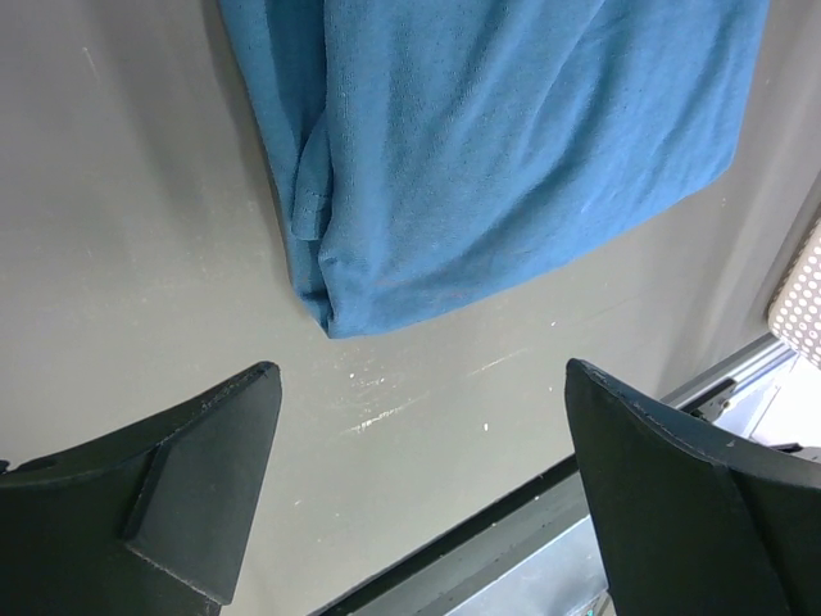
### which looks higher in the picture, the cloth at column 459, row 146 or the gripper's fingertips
In the picture, the cloth at column 459, row 146 appears higher than the gripper's fingertips.

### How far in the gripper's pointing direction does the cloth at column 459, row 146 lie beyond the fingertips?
Estimated 0.072 metres.

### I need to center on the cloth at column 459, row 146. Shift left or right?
Pretty sure it's right.

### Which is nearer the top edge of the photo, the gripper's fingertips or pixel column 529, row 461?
The gripper's fingertips are nearer the top of the photo than pixel column 529, row 461.

